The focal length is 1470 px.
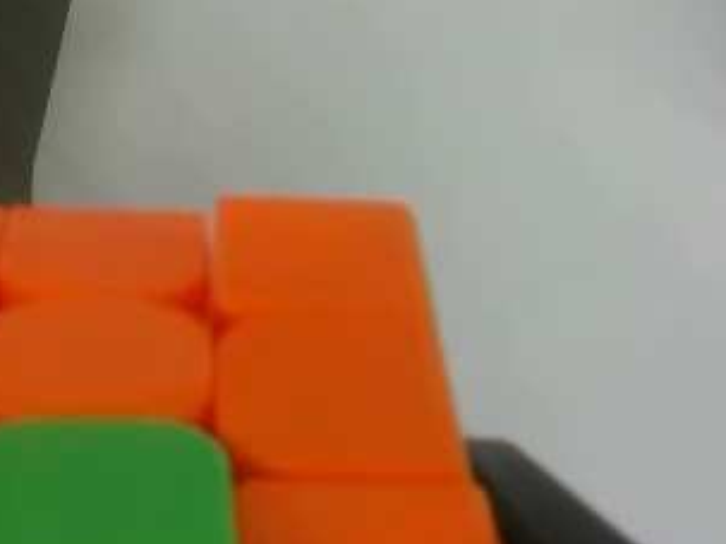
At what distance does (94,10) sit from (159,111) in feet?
0.376

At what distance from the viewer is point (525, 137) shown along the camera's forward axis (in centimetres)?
41.3

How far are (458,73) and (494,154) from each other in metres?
0.033

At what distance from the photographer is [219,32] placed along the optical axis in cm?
60.3

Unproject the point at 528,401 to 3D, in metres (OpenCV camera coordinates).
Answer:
(0.045, 0.035, 0.407)

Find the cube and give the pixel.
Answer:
[77, 446]

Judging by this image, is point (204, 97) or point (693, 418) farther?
point (204, 97)

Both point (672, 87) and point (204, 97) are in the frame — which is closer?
point (672, 87)

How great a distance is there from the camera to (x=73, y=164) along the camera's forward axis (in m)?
0.756

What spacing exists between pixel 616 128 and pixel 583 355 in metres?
0.060

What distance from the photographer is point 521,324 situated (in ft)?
1.352

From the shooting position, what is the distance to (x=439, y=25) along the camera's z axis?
0.455 meters

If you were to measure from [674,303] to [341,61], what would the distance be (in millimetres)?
188

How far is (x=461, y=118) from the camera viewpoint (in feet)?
1.447

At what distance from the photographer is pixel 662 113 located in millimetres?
364

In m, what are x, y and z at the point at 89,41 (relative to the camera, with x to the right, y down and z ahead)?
(-0.140, -0.118, 0.747)

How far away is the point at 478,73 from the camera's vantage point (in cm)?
43.5
